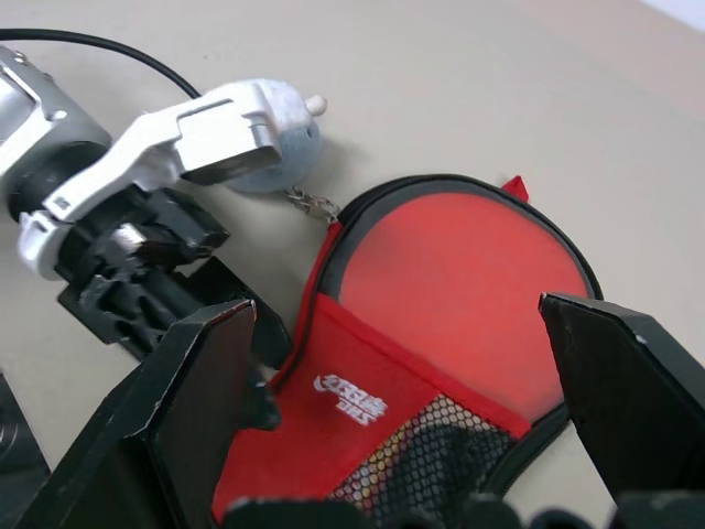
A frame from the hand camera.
Q1. Estimate the camera's range to the spot at (487, 192).
(a) 16.3 centimeters (b) 31.8 centimeters (c) 62.1 centimeters
A1. b

Q2. Now find how far the spot at (156, 202) is from the spot at (134, 353).
(a) 13.3 centimeters (b) 54.4 centimeters (c) 26.9 centimeters (d) 6.6 centimeters
A2. d

Q3. Verify: the spot at (134, 353) has smaller depth from the camera than the spot at (502, 265).
(a) No (b) Yes
A3. b

Q4. Could you estimate how far the spot at (31, 342) is from the camera?
(a) 22.7 centimeters (b) 15.0 centimeters
A4. a

Q5. Based on this photo, what's the distance between the spot at (487, 192) and the spot at (31, 342)?
(a) 16.5 centimeters (b) 29.9 centimeters (c) 9.1 centimeters (d) 54.4 centimeters
A5. b

Q6. I want the depth gap: how far behind the spot at (156, 202) is the spot at (386, 410)?
(a) 9.2 centimeters (b) 5.6 centimeters
A6. b

Q7. What's the distance to the spot at (88, 153) from the camera position?
(a) 4.5 centimeters (b) 8.9 centimeters (c) 2.3 centimeters (d) 17.5 centimeters
A7. d

Q8. Any idea how far the spot at (502, 265) is from the spot at (386, 410)?
(a) 25.3 centimeters (b) 12.9 centimeters (c) 49.6 centimeters
A8. b

